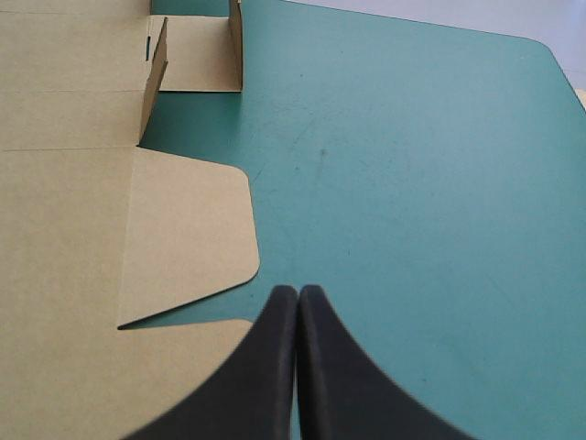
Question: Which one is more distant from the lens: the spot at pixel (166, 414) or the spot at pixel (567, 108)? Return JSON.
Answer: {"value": "spot at pixel (567, 108)"}

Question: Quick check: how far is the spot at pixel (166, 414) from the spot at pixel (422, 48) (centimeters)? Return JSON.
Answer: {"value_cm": 64.7}

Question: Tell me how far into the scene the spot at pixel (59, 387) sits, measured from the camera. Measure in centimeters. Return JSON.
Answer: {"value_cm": 26.6}

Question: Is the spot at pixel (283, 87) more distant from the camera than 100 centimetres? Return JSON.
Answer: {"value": false}

